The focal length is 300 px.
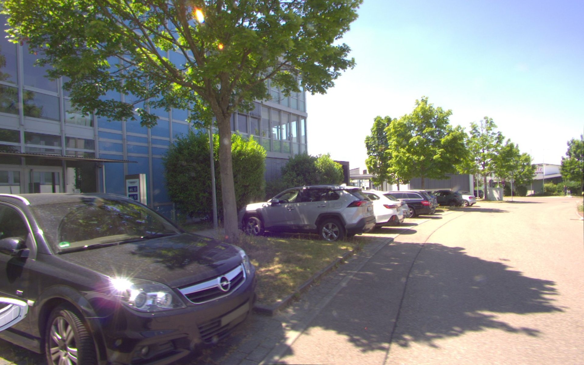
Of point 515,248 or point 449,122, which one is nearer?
point 515,248

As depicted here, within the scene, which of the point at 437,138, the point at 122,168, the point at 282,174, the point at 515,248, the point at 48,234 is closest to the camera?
the point at 48,234

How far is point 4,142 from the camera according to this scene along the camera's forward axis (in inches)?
374

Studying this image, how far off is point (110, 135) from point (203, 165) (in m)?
4.36

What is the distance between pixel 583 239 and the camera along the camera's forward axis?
31.8 feet

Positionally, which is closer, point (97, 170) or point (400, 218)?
point (400, 218)

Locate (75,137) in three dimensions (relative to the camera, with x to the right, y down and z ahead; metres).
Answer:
(-8.45, -1.89, 11.66)

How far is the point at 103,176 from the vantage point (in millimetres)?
10587

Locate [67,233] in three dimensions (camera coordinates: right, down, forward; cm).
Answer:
(-367, 71, 487)

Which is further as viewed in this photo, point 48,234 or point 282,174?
point 282,174

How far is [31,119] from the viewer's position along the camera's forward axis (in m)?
10.2

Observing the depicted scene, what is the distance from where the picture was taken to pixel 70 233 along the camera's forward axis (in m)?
4.88

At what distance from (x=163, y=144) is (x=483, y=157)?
35.4 meters

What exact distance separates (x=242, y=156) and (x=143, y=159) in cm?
482

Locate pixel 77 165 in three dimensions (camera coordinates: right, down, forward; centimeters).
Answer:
(-924, -96, 1282)

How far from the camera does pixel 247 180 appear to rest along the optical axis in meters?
13.2

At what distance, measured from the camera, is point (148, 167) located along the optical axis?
14134 mm

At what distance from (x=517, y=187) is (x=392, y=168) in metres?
42.1

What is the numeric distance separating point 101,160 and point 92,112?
3.96 metres

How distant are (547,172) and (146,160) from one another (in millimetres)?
78855

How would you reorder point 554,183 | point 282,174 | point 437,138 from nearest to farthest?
point 282,174 → point 437,138 → point 554,183

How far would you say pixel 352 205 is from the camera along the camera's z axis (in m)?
8.27

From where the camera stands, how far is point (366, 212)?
8.54 m
